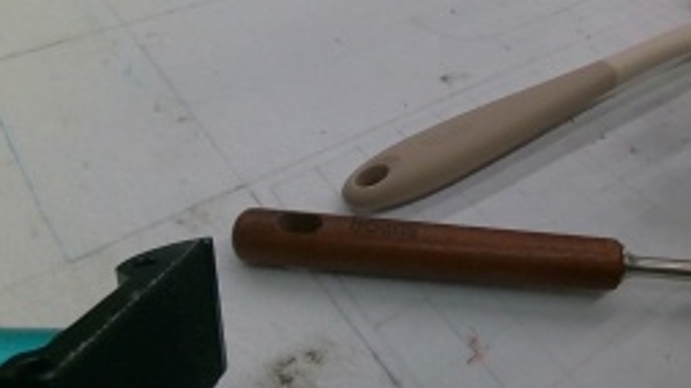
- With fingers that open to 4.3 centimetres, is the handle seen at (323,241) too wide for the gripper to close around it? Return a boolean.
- false
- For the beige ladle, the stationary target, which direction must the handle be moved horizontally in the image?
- right
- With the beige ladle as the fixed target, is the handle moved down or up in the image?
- up
